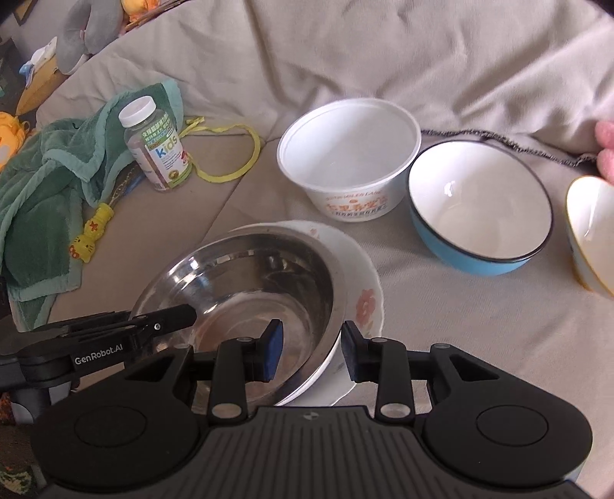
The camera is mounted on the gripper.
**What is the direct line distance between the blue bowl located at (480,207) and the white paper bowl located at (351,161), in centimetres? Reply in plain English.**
The segment joining the blue bowl located at (480,207) and the white paper bowl located at (351,161) has a length of 17.0cm.

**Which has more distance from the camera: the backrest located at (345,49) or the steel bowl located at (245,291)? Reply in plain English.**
In terms of distance to the camera, between the steel bowl located at (245,291) and the backrest located at (345,49) the larger belongs to the backrest.

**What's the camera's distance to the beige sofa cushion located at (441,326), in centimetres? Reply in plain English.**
The beige sofa cushion located at (441,326) is at a depth of 23.1cm.

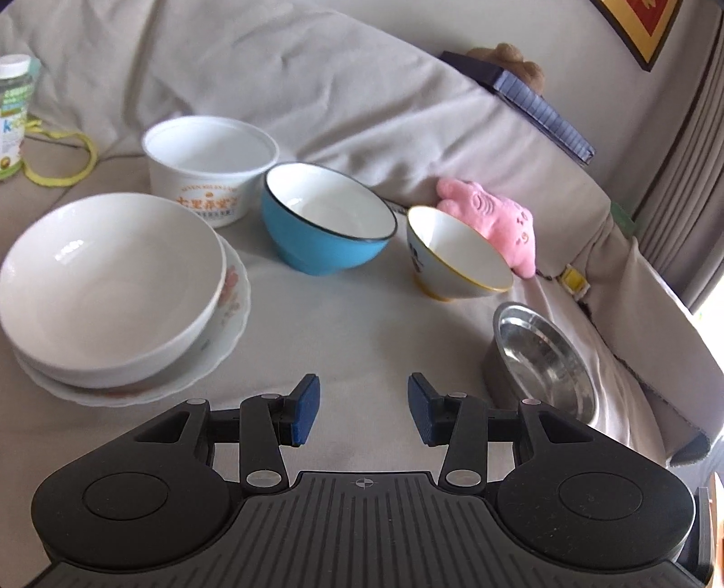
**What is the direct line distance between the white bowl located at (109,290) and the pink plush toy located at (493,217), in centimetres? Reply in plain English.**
The segment joining the white bowl located at (109,290) and the pink plush toy located at (493,217) has a length of 57.0cm.

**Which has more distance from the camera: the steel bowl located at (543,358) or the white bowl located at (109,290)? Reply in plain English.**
In terms of distance to the camera, between the white bowl located at (109,290) and the steel bowl located at (543,358) the larger belongs to the steel bowl.

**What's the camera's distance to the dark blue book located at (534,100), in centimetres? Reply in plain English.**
The dark blue book located at (534,100) is at a depth of 50.1cm.

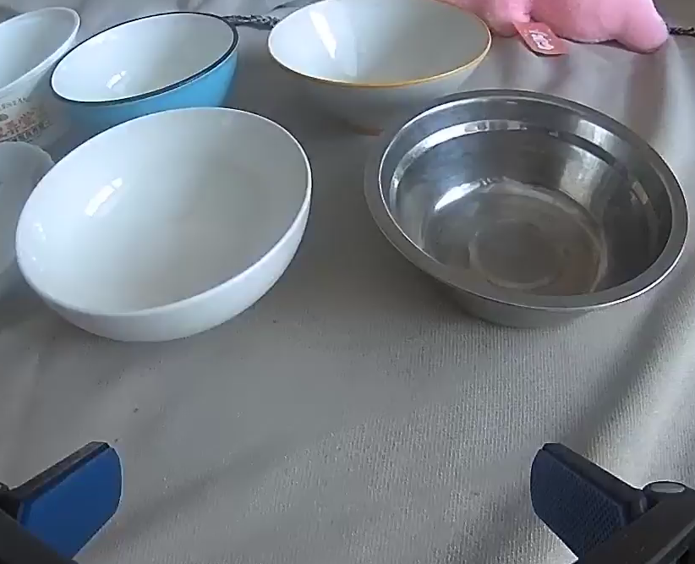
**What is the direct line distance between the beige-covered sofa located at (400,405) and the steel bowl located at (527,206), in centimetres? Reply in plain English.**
The segment joining the beige-covered sofa located at (400,405) and the steel bowl located at (527,206) has a length of 15.5cm.

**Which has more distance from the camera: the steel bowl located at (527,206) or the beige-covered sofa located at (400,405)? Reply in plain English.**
In terms of distance to the camera, between the beige-covered sofa located at (400,405) and the steel bowl located at (527,206) the larger belongs to the steel bowl.

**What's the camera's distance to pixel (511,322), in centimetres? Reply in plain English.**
Pixel (511,322) is at a depth of 31.4cm.

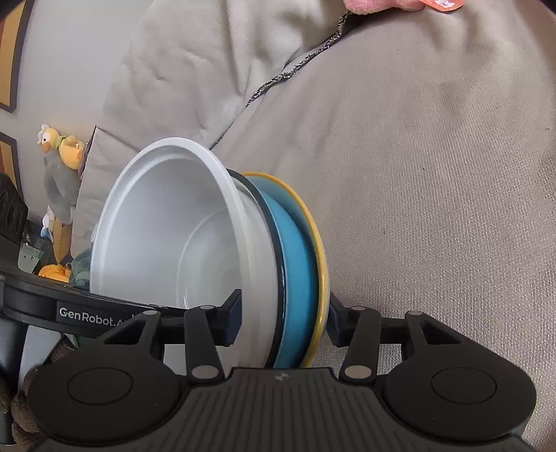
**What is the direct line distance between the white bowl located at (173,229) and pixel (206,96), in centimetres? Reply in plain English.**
The segment joining the white bowl located at (173,229) and pixel (206,96) has a length of 37.9cm.

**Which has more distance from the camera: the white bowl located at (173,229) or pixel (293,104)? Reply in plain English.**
In terms of distance to the camera, between pixel (293,104) and the white bowl located at (173,229) the larger belongs to pixel (293,104).

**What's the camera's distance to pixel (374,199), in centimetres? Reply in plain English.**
Pixel (374,199) is at a depth of 16.5cm.

